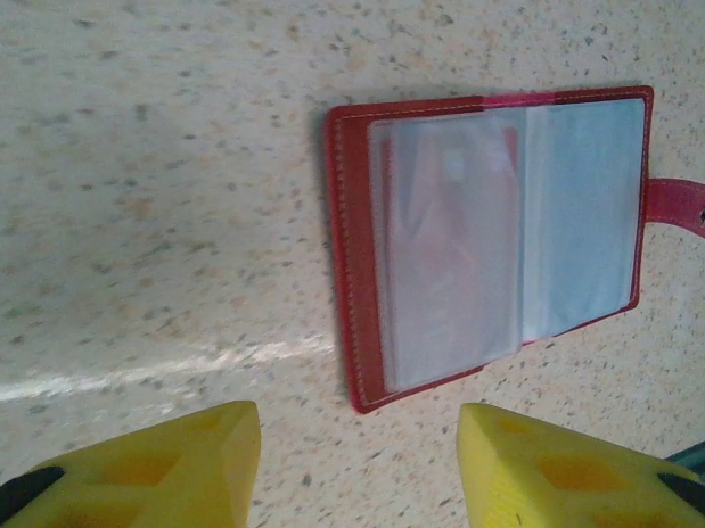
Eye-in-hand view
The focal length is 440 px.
Give me the range from the camera to the spot at (x=141, y=179).
[a] 11.5 centimeters [b] 7.3 centimeters [c] 18.2 centimeters [d] 28.8 centimeters
[a]
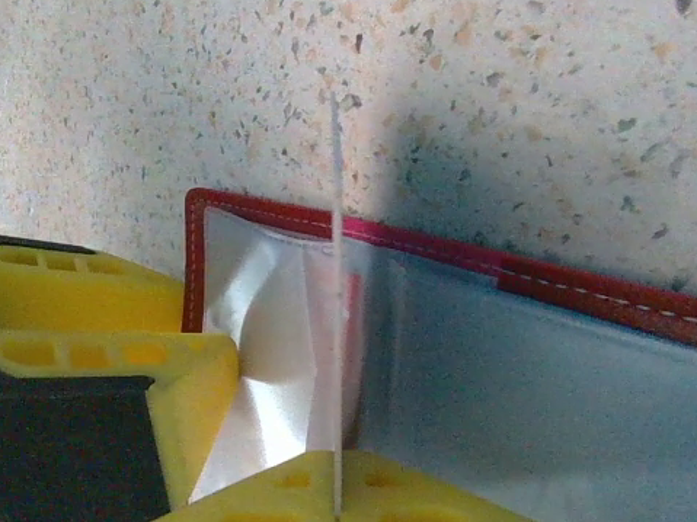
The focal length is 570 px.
Give me the range from the camera to the spot at (x=668, y=452).
[a] 17.2 centimeters [b] 36.7 centimeters [c] 8.1 centimeters
[c]
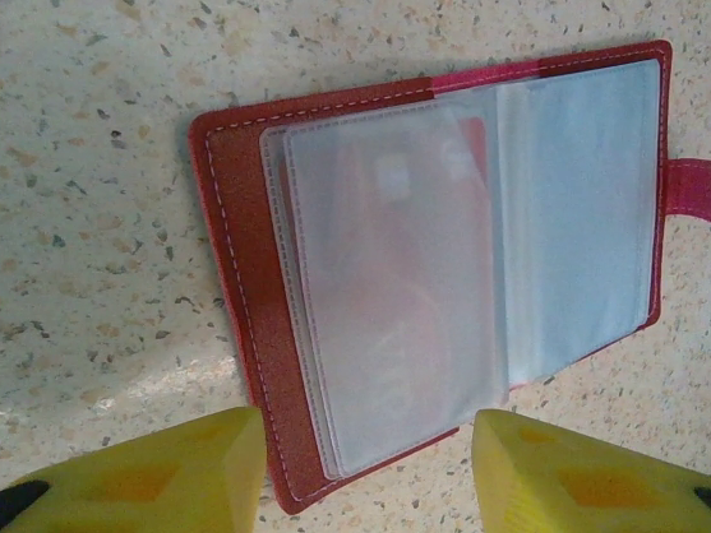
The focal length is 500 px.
Give me the range from the camera to the spot at (x=87, y=501).
[a] 9.5 centimeters [b] 6.2 centimeters
[b]
